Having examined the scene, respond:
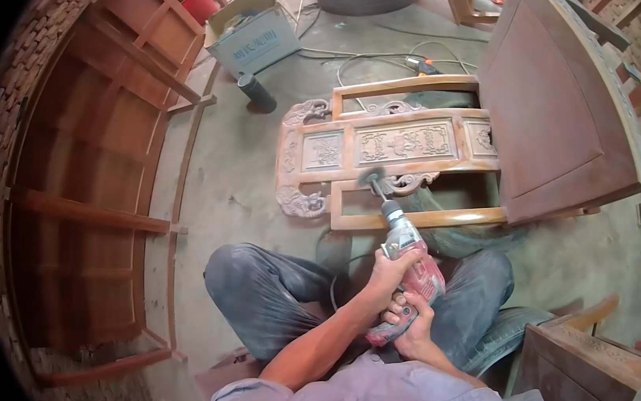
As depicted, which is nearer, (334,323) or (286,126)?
(334,323)

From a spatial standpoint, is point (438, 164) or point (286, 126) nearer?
point (438, 164)

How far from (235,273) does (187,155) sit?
0.93m

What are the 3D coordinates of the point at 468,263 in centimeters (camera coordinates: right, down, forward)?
(33.3, 14.4, 45.8)

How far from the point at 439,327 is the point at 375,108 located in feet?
1.86

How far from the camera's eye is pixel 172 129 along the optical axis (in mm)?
1122

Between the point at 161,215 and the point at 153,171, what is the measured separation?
277mm

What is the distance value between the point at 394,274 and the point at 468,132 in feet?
1.32

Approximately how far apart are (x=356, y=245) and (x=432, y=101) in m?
0.51

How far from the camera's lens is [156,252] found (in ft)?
3.32

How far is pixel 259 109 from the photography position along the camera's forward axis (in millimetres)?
963

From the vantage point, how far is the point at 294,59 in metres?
1.00

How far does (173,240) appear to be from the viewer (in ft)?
3.16

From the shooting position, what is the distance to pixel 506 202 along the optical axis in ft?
1.45

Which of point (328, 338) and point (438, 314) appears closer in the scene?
point (328, 338)

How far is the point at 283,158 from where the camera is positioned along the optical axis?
67.5 centimetres

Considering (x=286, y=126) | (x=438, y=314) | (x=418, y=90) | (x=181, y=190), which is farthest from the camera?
(x=181, y=190)

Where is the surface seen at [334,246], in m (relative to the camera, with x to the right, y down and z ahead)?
(0.042, 0.142, 0.734)

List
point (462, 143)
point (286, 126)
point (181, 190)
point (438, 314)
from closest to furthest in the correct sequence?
1. point (438, 314)
2. point (462, 143)
3. point (286, 126)
4. point (181, 190)

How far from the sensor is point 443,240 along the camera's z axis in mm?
526

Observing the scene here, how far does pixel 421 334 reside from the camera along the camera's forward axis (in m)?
0.35

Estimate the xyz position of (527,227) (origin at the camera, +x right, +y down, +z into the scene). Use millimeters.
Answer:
(527, 70, 449)

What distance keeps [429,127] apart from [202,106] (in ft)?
3.40
